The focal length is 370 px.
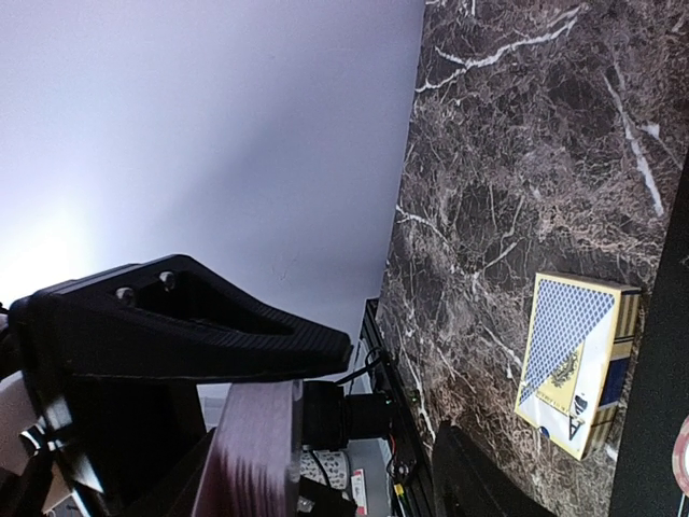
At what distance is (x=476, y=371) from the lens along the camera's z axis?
286 mm

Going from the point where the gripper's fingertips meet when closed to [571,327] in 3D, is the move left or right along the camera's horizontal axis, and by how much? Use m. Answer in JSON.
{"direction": "right", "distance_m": 0.123}

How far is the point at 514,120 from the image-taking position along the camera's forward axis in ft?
0.787

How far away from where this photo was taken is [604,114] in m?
0.155

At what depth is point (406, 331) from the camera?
0.455 meters

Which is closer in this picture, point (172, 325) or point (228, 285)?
point (172, 325)

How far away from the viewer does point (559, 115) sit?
19.2cm

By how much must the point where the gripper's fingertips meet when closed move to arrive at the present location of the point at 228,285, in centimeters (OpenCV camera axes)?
(-3.7, -4.3, 2.9)

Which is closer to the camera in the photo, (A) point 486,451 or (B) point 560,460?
(B) point 560,460

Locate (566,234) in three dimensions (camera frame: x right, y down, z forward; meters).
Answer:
(0.140, -0.015, 0.192)

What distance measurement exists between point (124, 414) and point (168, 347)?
0.048 metres

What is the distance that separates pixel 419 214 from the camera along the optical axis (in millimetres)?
424

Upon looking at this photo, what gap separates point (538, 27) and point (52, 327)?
310mm

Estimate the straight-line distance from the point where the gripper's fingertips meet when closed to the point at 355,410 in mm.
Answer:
374

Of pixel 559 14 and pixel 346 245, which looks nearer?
pixel 559 14

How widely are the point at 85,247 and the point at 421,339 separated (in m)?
0.520

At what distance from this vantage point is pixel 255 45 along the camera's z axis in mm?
423

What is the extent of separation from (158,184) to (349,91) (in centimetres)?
29.8

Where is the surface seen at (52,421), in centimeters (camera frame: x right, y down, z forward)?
(-9.0, 5.2, 8.6)

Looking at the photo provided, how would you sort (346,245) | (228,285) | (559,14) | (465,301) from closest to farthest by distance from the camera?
(228,285)
(559,14)
(465,301)
(346,245)

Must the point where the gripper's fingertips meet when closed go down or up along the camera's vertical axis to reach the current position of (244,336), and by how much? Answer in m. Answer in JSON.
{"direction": "up", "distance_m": 0.032}

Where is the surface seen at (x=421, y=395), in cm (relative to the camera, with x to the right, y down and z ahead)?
(9.9, 15.5, 39.2)

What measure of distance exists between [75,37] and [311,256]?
0.496 meters

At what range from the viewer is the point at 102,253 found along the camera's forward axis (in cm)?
51.0

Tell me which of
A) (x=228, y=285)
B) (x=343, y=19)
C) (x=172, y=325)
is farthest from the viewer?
(x=343, y=19)

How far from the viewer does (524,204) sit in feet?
0.766

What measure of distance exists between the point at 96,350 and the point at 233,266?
1.587 feet
